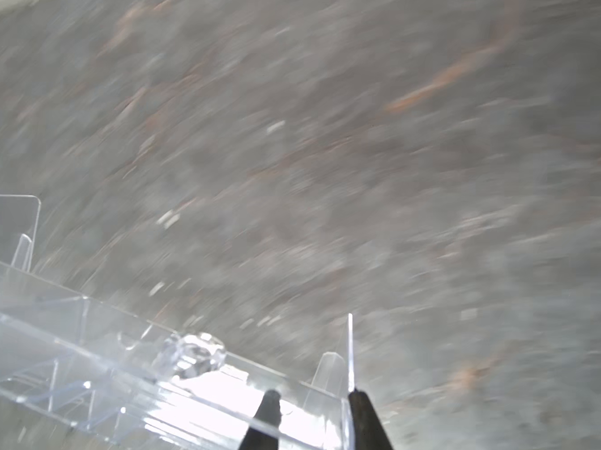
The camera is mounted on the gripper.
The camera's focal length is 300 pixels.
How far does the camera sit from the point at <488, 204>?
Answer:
roughly 7.1 inches
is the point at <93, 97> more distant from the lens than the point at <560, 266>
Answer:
yep
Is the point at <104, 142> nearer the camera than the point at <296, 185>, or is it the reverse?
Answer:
the point at <296, 185>
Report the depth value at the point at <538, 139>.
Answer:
roughly 6.9 inches
